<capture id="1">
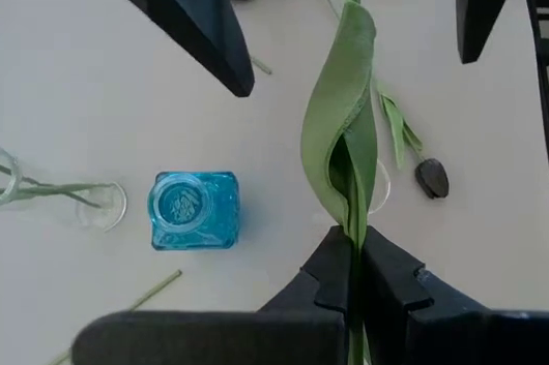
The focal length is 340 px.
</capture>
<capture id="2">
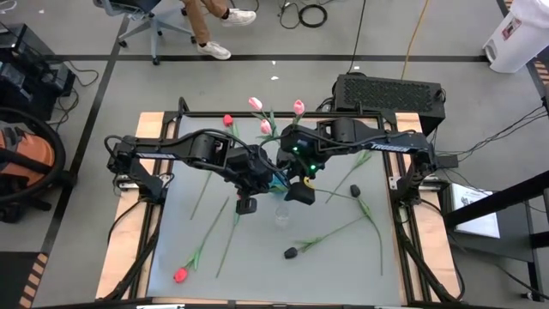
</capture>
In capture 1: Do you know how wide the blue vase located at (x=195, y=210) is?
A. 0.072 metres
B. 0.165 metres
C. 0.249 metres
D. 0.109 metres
A
